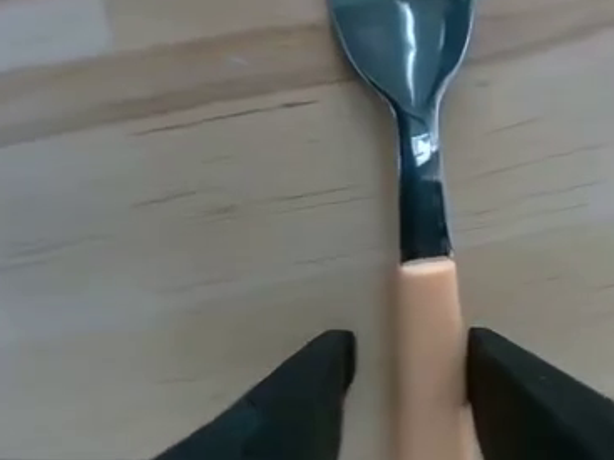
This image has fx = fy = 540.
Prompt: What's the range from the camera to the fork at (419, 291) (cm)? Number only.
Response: 8.6

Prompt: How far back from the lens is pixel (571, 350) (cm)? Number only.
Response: 9.0

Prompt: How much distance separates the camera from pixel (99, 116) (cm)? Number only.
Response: 7.5

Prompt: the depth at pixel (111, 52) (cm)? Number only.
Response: 7.3

